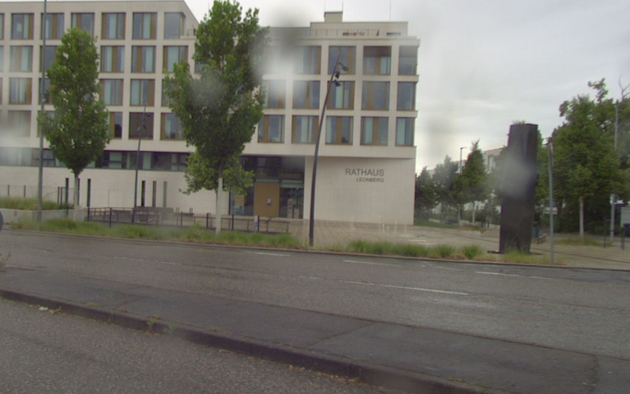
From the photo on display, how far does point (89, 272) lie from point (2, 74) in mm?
53844

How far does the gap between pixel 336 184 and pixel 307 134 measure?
5640 mm

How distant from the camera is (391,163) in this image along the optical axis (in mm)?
55764

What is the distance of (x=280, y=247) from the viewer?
16.8m

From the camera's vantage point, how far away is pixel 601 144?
32.0m

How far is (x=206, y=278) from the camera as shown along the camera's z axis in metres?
10.2

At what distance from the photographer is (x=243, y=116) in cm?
1873

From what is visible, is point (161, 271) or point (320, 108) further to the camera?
point (320, 108)

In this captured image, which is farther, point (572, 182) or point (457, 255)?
point (572, 182)

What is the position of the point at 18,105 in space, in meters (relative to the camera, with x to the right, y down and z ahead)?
(-30.48, -9.25, 55.06)

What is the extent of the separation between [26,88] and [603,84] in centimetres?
5829

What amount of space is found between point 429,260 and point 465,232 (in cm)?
3851

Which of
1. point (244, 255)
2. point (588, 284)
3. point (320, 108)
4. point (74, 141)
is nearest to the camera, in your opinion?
point (588, 284)

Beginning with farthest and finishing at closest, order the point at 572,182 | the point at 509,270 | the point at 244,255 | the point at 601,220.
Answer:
the point at 601,220 > the point at 572,182 > the point at 244,255 > the point at 509,270

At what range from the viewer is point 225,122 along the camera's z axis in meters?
18.6

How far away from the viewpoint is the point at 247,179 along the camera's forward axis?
33.7m

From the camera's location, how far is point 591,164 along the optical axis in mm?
31858

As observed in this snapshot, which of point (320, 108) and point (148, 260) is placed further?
point (320, 108)

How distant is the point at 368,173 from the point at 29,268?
1837 inches

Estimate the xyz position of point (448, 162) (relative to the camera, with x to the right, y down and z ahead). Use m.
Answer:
(13.91, -3.54, 63.95)

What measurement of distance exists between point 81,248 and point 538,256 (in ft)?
39.4

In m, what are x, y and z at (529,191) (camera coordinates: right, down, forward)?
(8.26, -0.22, 24.00)

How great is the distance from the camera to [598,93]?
62036 millimetres
